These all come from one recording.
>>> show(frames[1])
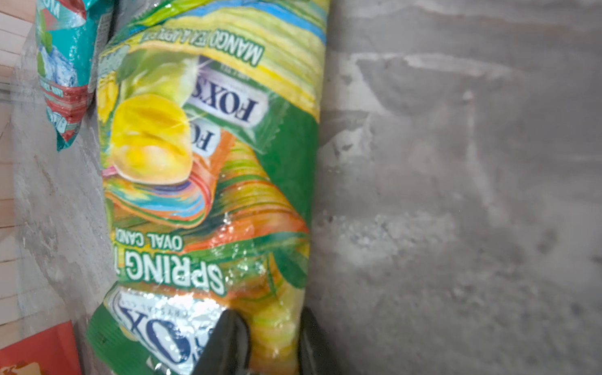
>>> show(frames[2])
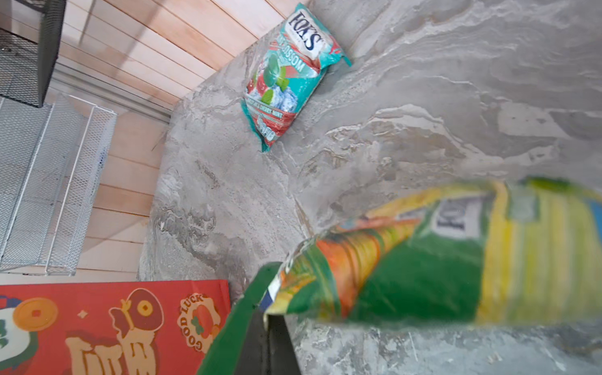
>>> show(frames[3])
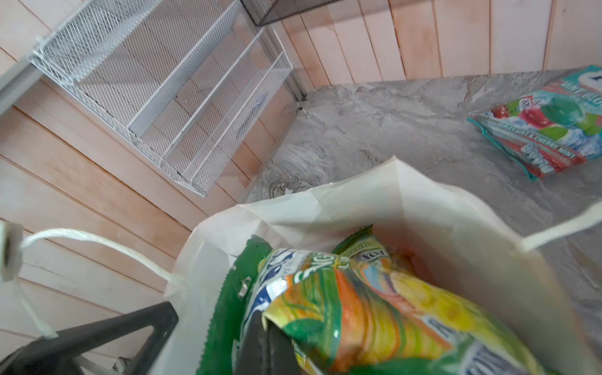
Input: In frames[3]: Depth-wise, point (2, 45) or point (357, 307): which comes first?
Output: Point (357, 307).
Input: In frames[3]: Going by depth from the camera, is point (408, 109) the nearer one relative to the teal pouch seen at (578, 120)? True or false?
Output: False.
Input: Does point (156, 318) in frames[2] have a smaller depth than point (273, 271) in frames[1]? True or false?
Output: False.
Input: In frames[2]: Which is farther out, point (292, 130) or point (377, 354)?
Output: Point (292, 130).
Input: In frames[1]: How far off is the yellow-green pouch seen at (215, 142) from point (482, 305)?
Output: 3.2 in.
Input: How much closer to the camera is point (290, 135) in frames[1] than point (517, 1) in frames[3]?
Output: 12.9 in.
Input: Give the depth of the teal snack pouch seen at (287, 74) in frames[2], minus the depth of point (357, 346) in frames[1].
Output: 8.4 in.
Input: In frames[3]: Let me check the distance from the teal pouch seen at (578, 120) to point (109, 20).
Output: 25.8 in.
